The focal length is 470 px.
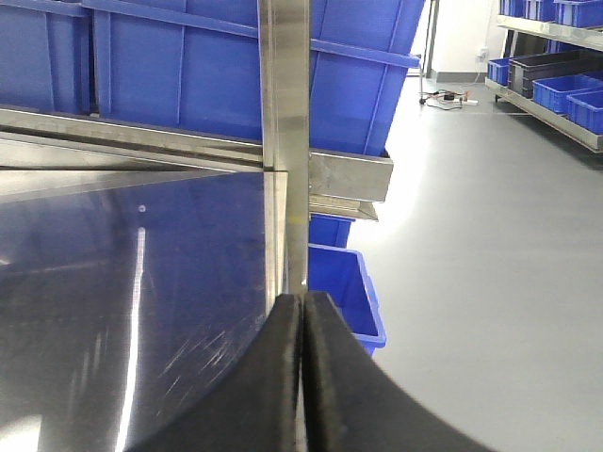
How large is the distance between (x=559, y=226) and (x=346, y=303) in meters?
1.44

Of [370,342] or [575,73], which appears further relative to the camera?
[575,73]

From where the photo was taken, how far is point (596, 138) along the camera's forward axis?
2.77m

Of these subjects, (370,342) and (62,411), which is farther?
(370,342)

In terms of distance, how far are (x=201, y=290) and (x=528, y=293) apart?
5.317 feet

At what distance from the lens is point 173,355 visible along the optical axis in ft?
1.06

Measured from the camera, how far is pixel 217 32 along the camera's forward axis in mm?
653

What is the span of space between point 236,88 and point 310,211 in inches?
8.56

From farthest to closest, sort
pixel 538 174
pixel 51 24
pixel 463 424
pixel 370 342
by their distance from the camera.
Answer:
1. pixel 538 174
2. pixel 463 424
3. pixel 370 342
4. pixel 51 24

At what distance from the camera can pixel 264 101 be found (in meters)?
0.61

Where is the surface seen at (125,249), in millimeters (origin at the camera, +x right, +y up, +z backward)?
(-170, -37, -453)

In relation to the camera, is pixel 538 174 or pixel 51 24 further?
pixel 538 174

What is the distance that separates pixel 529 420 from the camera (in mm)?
1209

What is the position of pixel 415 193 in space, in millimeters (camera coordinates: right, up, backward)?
(612, 93, -2507)

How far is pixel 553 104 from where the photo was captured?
327.7 centimetres

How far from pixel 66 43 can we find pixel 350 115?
418 mm

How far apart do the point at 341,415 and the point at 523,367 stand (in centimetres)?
152.2

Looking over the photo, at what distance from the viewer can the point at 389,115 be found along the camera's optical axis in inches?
28.19

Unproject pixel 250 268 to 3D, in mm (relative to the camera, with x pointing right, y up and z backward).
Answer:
(-46, -53, -422)

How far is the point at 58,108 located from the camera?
2.306 feet

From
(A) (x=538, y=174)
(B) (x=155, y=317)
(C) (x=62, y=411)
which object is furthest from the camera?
(A) (x=538, y=174)

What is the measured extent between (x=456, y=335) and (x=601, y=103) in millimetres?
2326

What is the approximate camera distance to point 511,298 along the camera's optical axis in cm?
167.7
